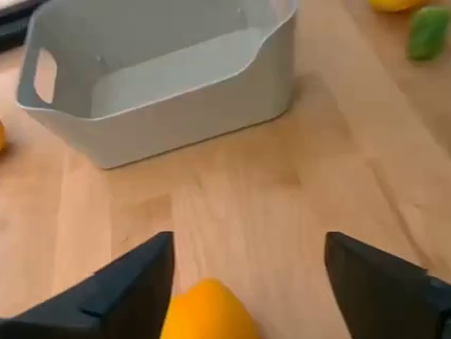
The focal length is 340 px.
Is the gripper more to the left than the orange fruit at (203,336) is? no
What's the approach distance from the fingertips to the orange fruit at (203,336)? 2.1 cm
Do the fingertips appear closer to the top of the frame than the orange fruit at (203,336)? yes
